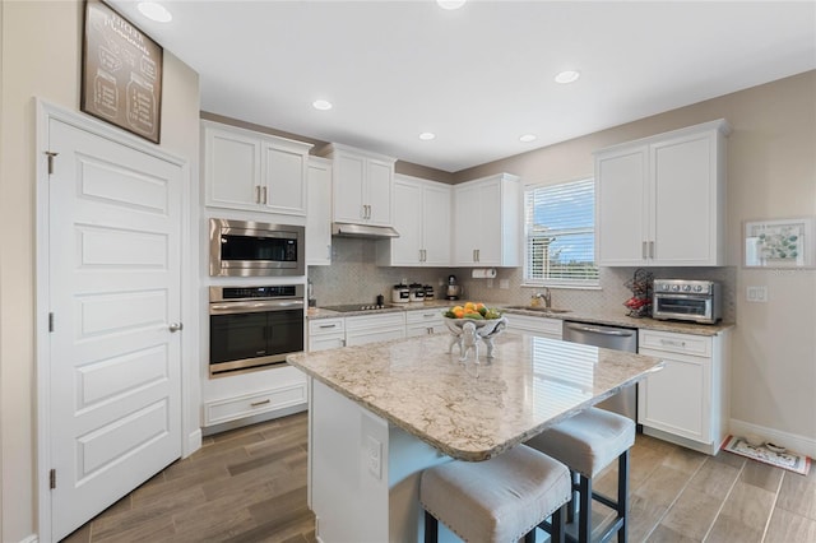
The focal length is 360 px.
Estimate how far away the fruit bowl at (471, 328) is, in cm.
174.1
